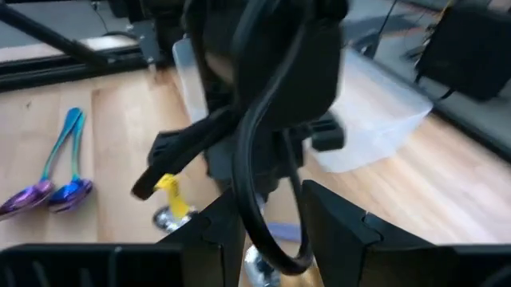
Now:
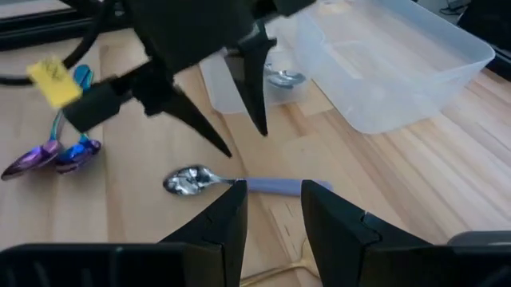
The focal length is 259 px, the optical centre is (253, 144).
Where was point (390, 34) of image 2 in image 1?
[354, 83]
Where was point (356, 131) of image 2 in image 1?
[327, 169]
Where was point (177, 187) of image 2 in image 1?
[167, 223]
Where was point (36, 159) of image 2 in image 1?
[29, 198]
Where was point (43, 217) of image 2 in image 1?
hidden
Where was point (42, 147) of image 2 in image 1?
[35, 187]
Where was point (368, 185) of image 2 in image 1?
hidden
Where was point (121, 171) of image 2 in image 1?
[113, 209]
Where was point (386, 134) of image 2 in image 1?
[353, 172]
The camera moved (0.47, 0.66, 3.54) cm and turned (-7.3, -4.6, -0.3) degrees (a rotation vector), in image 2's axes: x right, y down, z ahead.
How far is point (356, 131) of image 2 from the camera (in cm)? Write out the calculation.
Same point in image 1: (327, 169)
Lens distortion: small
With the camera's turn undone = (327, 169) rotated by (7.3, 4.6, 0.3) degrees = (350, 137)
Parallax in x = 350 - 356 = -6 px, too small to triangulate
Estimated depth ≈ 30.7 cm
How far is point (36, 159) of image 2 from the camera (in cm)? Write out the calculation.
Same point in image 1: (29, 198)
Lens distortion: small
With the camera's turn undone = (29, 198) rotated by (7.3, 4.6, 0.3) degrees = (66, 161)
Parallax in x = 66 - 36 = 30 px
Pixels from centre = 66 - 253 = -187 px
Depth = (focal length · move right - pixels from centre · move ahead) / parallax = (259 · 0.47 - (-187) · 3.54) / 30 = (121.73 - (-661.98)) / 30 = 783.71 / 30 = 26.1 cm
